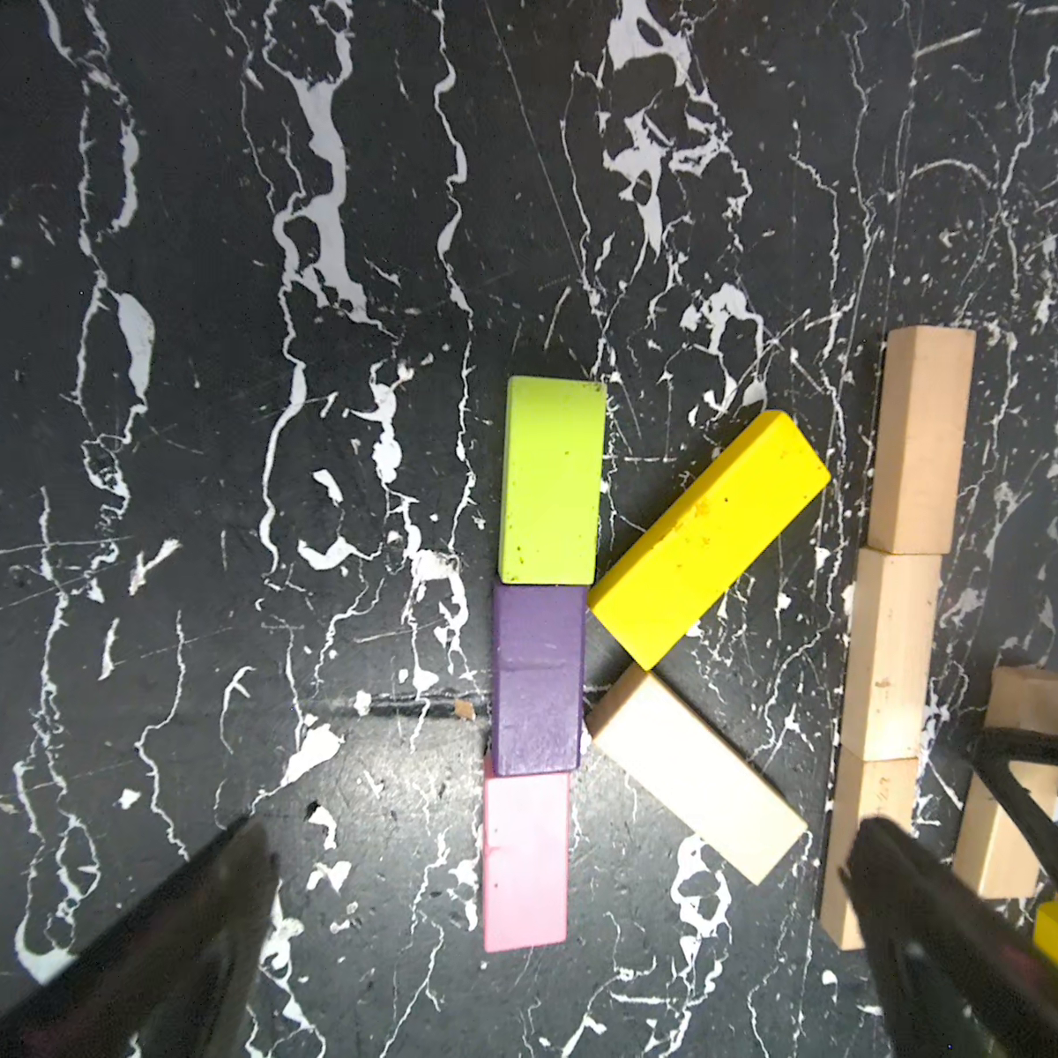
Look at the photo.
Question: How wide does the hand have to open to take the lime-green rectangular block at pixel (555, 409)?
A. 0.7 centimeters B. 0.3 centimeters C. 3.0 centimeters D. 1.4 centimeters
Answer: C.

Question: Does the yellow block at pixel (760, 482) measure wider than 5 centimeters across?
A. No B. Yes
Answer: A.

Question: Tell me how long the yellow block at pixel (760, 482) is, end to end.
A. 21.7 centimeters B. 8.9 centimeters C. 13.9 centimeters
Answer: B.

